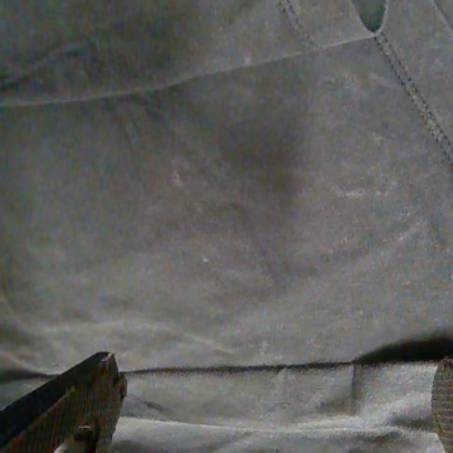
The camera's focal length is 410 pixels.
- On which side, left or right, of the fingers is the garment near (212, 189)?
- Left.
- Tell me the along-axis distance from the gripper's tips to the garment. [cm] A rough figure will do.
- 13 centimetres.
